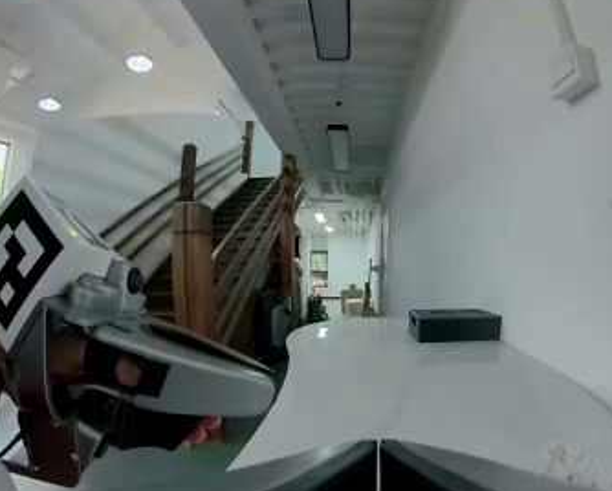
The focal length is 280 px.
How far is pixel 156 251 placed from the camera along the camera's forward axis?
2964 mm

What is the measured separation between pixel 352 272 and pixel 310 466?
3.956 meters

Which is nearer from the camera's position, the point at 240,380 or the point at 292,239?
the point at 240,380

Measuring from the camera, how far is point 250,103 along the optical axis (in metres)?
2.465

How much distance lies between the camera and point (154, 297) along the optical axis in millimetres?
2602

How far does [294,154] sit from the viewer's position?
3575 mm

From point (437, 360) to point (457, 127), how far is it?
0.980m

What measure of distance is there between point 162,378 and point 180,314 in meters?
1.394

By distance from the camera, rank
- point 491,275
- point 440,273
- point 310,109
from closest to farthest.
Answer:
point 491,275
point 440,273
point 310,109

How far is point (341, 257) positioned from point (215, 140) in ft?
8.599

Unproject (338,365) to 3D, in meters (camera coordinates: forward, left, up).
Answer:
(0.539, -0.060, -0.250)

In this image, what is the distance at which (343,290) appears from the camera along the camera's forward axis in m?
3.921

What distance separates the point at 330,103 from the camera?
8.905 feet

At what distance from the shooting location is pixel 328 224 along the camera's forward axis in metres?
4.092

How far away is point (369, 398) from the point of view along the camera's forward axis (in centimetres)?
37.4

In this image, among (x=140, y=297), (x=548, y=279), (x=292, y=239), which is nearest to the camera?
(x=140, y=297)

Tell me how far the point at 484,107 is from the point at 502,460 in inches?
38.64

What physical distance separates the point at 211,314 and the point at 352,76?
217.0 centimetres

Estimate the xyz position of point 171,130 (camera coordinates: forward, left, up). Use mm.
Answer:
(3380, 1660, 1416)

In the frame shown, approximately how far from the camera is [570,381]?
0.992ft

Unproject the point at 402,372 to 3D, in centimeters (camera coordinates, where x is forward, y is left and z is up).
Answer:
(46.2, -17.7, -24.1)

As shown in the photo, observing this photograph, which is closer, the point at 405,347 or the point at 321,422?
the point at 321,422

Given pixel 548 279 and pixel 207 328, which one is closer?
pixel 548 279
